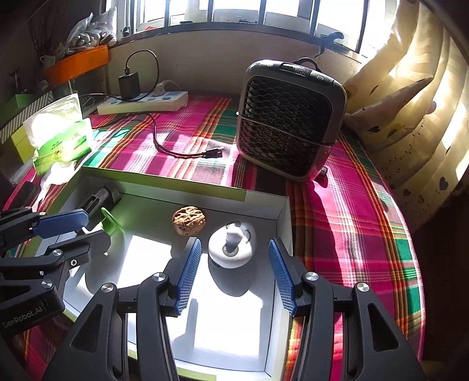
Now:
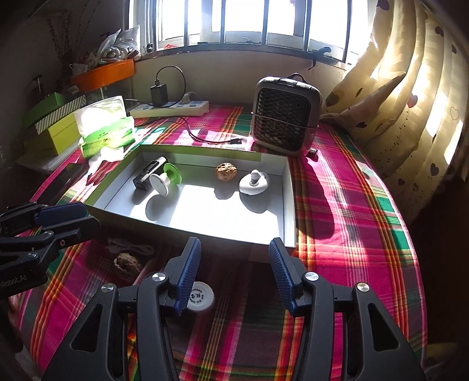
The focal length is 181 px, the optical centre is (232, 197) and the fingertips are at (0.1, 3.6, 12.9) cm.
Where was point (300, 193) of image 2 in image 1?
[301, 251]
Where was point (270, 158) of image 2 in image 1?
[260, 197]
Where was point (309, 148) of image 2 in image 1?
[319, 169]
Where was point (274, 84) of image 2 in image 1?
[274, 72]
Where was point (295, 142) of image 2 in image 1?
[301, 164]
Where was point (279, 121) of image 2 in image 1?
[278, 131]
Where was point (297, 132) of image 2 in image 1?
[305, 149]
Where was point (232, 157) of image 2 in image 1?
[201, 192]
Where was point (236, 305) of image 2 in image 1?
out of view
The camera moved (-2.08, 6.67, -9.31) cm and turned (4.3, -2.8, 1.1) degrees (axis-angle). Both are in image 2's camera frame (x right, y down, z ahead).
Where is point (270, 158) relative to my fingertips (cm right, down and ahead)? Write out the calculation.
In image 1: (260, 197)
Lens distortion: small
Without the rotation = (260, 197) rotated by (-4.3, 2.8, -1.1) degrees = (269, 210)
Parallax in y = 210 - 158 = 52 px
Pixels from centre = 210 - 197 = 13 px
Depth = (focal length × move down - pixels from centre × move ahead) / parallax = (181 × 6.67 - 13 × (-9.31)) / 52 = (1207.27 - (-121.03)) / 52 = 1328.3 / 52 = 25.5 cm
Right of the camera ≈ 5.5 cm
Down from the camera ≈ -5.7 cm
Offset = (right, down, depth) - fingertips = (5.5, -5.7, 25.5) - (0.1, 3.6, 12.9) = (5.4, -9.3, 12.6) cm
Would the fingertips close on that exact spot? no
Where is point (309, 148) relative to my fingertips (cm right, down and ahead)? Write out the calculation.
In image 1: (319, 169)
Lens distortion: too large to triangulate
Depth ≈ 28.2 cm
Right of the camera ≈ 13.1 cm
Down from the camera ≈ -8.4 cm
Offset = (right, down, depth) - fingertips = (13.1, -8.4, 28.2) - (0.1, 3.6, 12.9) = (13.0, -12.0, 15.3) cm
Would the fingertips close on that exact spot? no
